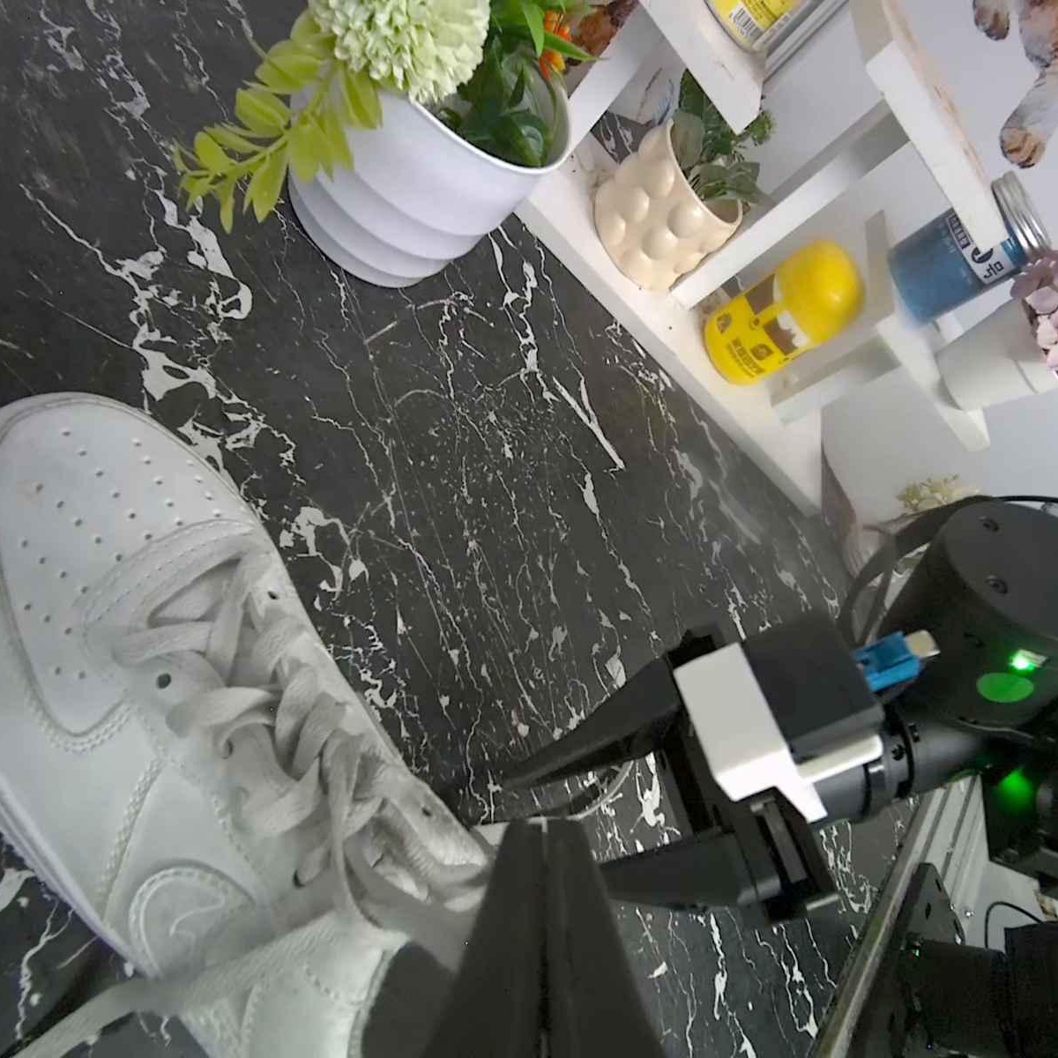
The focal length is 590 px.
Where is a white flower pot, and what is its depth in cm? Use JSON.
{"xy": [664, 229], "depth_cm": 45.2}
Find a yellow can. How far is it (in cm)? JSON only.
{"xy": [799, 306], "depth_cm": 47.4}
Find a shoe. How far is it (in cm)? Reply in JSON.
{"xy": [175, 758], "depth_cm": 16.1}
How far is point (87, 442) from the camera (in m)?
0.183
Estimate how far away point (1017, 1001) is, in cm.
39.3
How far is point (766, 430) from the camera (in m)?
0.571
